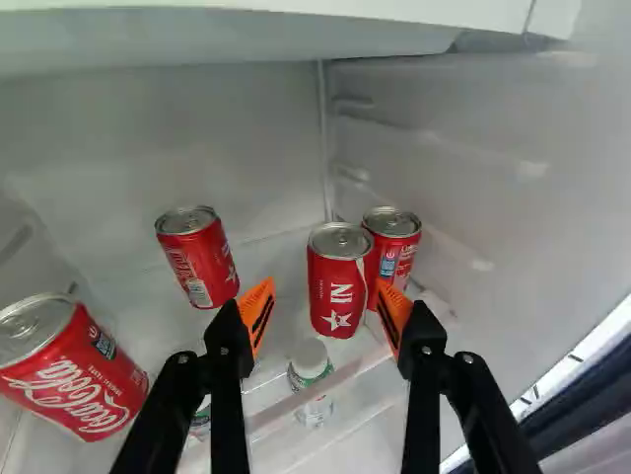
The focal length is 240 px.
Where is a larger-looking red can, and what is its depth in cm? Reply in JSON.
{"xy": [340, 246], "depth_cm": 19.0}
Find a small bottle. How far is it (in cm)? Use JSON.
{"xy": [310, 362], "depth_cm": 25.0}
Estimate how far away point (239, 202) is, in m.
0.36
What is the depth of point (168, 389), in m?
0.10
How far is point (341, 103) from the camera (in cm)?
31.6
